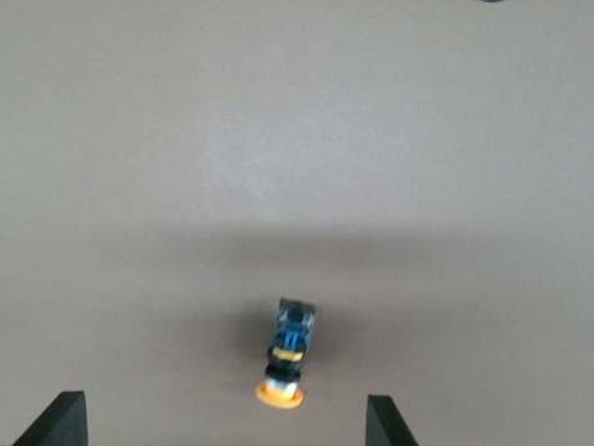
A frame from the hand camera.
Question: Please tell me the depth of the button seen at (285, 361) as seen from the camera.
Options: 75.7 cm | 37.4 cm
Answer: 37.4 cm

Question: What distance separates point (487, 303) from the camera?
Options: 40.3 cm | 72.2 cm
Answer: 40.3 cm

Question: Straight-line distance, the button seen at (285, 361) to point (38, 164)?
Options: 19.1 cm | 26.9 cm
Answer: 26.9 cm

Question: Depth to point (36, 75), please.
Options: 80.5 cm | 164.5 cm | 39.4 cm
Answer: 39.4 cm

Question: What's the camera's distance to point (522, 43)?
Options: 39.0 cm | 68.2 cm
Answer: 39.0 cm

Question: What's the distance to point (357, 420) from the camera position?
Options: 41.2 cm | 26.2 cm | 64.6 cm
Answer: 41.2 cm

Question: How far do you reckon point (357, 420) is from point (52, 57)?
Options: 24.9 cm | 40.6 cm
Answer: 40.6 cm

Question: how far away is point (52, 57) from the camera in this shot
Options: 39.3 cm | 76.1 cm | 285.1 cm | 147.3 cm
Answer: 39.3 cm

